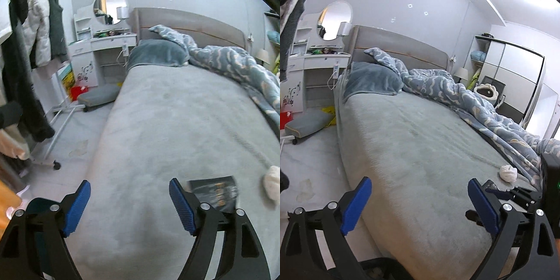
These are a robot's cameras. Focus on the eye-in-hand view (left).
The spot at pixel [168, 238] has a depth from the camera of eleven centimetres.
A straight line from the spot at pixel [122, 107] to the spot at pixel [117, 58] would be one hundred thirty-seven centimetres long.
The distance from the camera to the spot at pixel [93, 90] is one hundred thirty centimetres.
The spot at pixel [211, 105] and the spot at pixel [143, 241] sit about thirty-six centimetres from each other.
